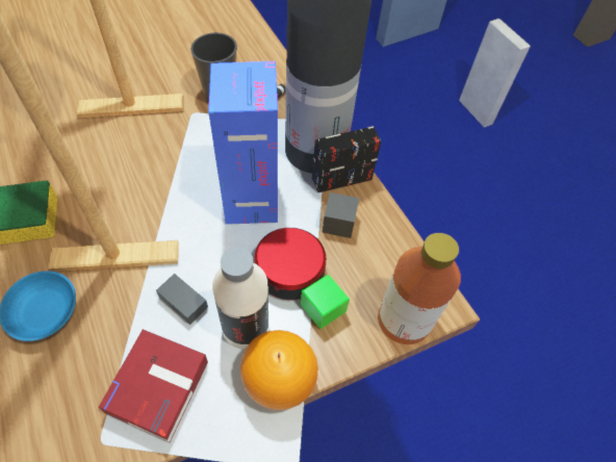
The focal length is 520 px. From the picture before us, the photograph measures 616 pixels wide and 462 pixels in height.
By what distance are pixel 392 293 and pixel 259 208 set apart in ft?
0.667

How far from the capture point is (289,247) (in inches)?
24.28

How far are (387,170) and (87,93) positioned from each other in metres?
1.152

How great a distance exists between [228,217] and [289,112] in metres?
0.154

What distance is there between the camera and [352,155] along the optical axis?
66.1 centimetres

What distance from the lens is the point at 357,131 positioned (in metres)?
0.662

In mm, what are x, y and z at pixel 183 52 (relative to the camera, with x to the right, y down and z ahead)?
(-207, -298, 853)

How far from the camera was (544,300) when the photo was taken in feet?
5.043

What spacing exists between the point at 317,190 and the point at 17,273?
1.308 ft

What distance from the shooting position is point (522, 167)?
180.2 cm

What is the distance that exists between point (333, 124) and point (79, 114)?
0.392m

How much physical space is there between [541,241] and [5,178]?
4.832 feet

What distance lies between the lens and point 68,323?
1.925 ft

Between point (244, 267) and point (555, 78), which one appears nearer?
point (244, 267)

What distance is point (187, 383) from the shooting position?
0.530 metres

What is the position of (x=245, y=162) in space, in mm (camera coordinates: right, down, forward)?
(-70, -75, 572)

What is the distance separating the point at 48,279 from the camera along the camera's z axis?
1.977 ft

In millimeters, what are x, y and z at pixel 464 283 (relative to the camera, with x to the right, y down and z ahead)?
(447, 152, 1553)

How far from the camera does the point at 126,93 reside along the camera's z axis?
742 millimetres
